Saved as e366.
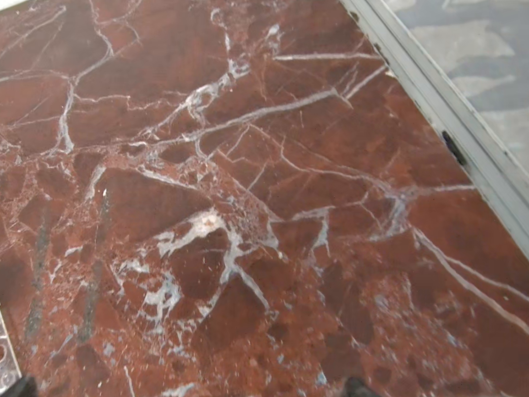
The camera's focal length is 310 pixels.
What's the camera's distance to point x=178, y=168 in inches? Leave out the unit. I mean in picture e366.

9.4

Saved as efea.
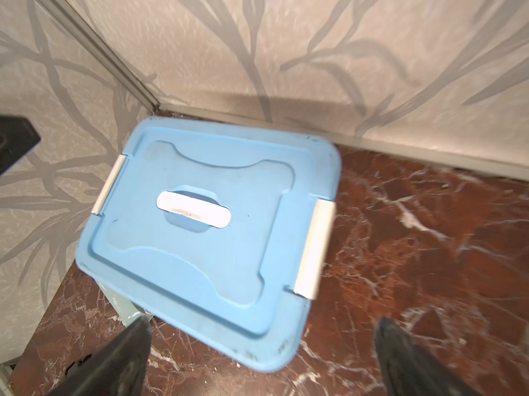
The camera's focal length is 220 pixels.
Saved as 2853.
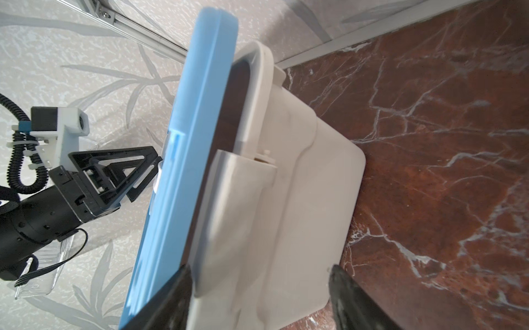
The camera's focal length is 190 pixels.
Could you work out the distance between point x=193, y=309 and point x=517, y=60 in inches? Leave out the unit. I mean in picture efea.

17.5

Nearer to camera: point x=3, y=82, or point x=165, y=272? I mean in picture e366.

point x=165, y=272

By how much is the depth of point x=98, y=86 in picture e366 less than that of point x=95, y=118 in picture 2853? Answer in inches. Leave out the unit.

9.7

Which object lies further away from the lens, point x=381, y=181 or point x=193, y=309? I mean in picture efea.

point x=381, y=181

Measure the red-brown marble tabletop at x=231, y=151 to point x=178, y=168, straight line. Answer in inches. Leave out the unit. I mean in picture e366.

1.7

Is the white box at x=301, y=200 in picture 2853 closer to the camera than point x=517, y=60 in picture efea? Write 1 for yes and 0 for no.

1

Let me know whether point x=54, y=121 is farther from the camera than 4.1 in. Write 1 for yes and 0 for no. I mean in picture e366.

1

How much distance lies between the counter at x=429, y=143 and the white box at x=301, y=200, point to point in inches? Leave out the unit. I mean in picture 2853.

5.3

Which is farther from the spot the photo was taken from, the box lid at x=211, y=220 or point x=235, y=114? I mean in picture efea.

point x=235, y=114

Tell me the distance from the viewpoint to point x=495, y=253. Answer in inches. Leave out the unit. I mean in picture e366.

8.9

